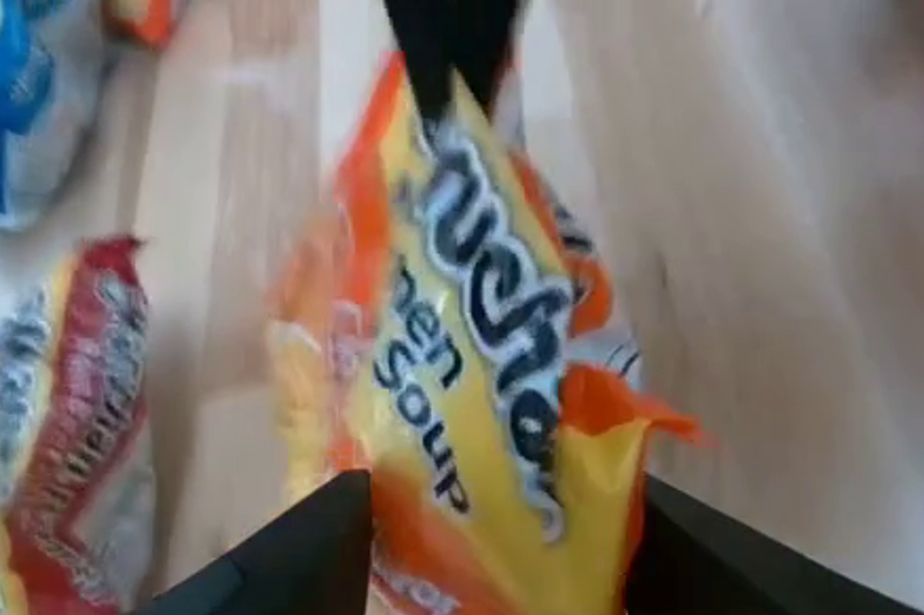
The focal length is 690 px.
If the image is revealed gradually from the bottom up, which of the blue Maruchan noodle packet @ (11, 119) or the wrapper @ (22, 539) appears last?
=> The blue Maruchan noodle packet
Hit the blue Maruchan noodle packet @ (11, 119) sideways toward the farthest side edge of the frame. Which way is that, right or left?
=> Right
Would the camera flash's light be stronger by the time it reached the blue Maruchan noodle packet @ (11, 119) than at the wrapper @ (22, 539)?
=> No
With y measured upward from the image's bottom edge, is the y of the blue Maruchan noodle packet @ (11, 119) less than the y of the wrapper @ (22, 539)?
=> No
